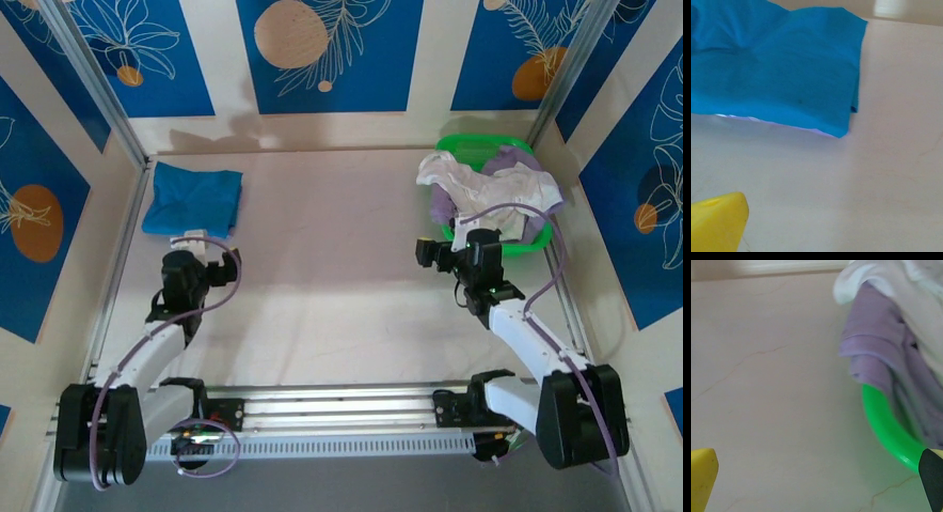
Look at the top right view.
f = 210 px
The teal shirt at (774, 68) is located 8 in from the end effector's fingertips.
